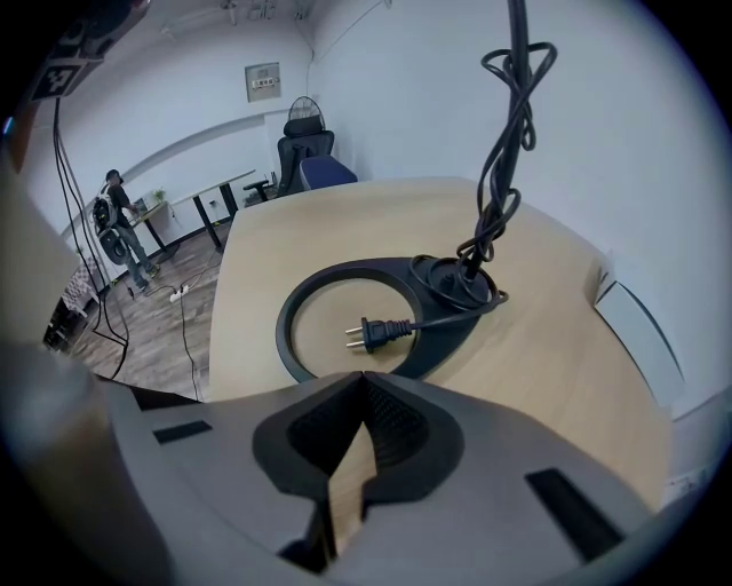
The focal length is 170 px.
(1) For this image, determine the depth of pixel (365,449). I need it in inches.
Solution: Roughly 3.7 in from the viewpoint.
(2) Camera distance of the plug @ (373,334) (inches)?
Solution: Maybe 5.4 in.
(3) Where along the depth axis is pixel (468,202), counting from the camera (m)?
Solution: 0.419 m.
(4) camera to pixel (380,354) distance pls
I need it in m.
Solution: 0.141 m.
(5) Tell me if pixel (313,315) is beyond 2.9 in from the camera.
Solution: yes
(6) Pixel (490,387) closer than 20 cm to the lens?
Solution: yes
